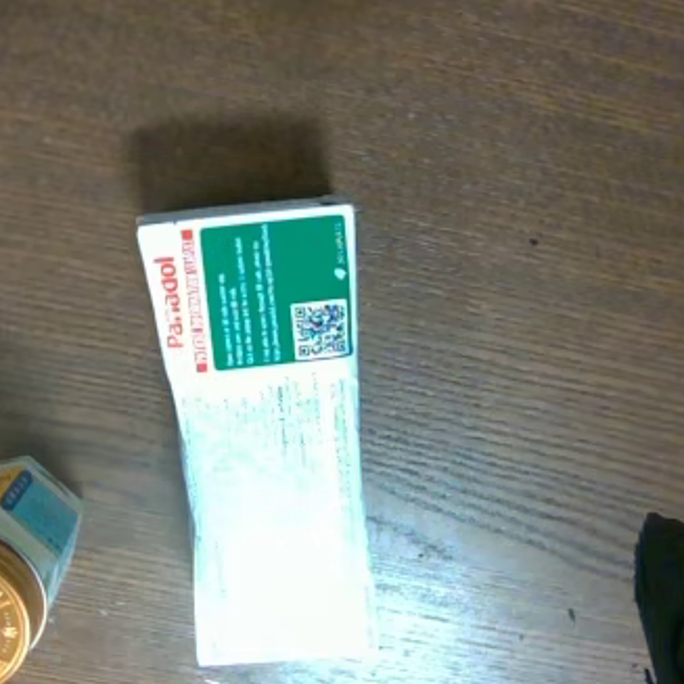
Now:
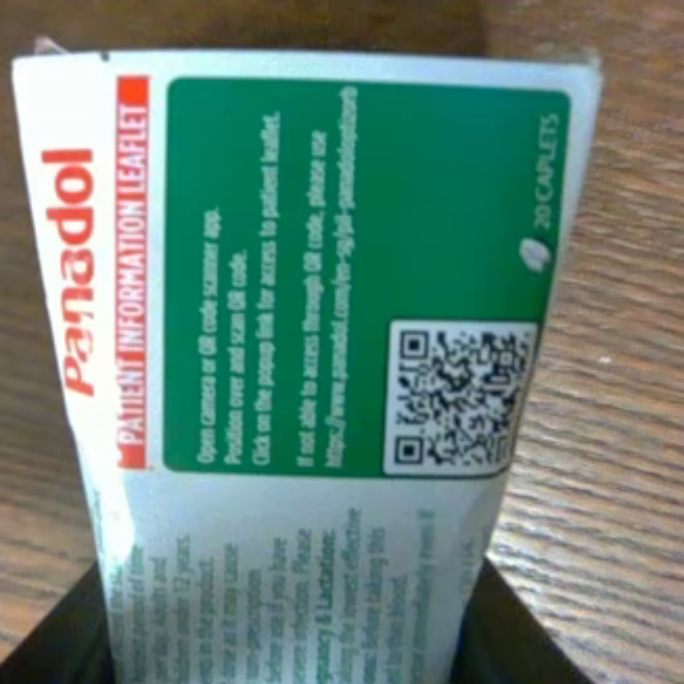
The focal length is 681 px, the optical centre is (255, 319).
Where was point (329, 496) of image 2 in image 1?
[277, 372]
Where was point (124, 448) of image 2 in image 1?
[198, 365]
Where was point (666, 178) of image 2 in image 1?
[440, 235]
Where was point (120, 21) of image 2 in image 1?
[179, 176]
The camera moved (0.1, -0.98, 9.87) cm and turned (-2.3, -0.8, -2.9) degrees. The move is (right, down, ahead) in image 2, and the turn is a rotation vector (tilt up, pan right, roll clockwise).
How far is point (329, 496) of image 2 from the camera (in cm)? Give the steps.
Same point in image 1: (277, 372)
Lens distortion: small
With the camera's turn undone = (277, 372) rotated by (2.3, 0.8, 2.9) degrees = (284, 346)
Parallax in y = 346 - 496 = -150 px
Pixels from centre = 346 - 319 = 27 px
Depth = (focal length * move down - pixels from centre * move ahead) / parallax = (681 * (-0.98) - 27 * 9.87) / (-150) = (-667.38 - 266.49) / (-150) = -933.87 / (-150) = 6.2 cm
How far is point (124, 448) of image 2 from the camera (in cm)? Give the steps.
Same point in image 1: (198, 365)
Lens distortion: small
With the camera's turn undone = (198, 365) rotated by (2.3, 0.8, 2.9) degrees = (206, 335)
Parallax in y = 335 - 448 = -113 px
Pixels from centre = 335 - 319 = 16 px
Depth = (focal length * move down - pixels from centre * move ahead) / parallax = (681 * (-0.98) - 16 * 9.87) / (-113) = (-667.38 - 157.92) / (-113) = -825.3 / (-113) = 7.3 cm
